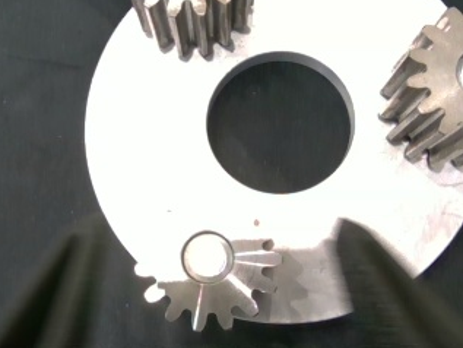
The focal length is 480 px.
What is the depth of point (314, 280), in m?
0.164
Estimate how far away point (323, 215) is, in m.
0.165
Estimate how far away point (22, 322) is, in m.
0.087
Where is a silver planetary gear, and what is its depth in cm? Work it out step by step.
Pixel: (225, 263)
Opposite edges: (170, 303), (273, 251)
Apparent size = sqrt((273 - 170)^2 + (303 - 251)^2) = 115 px
True size ≈ 3.4 cm
Depth = focal length * true size / apparent size = 480 * 3.4 / 115 = 14.2 cm
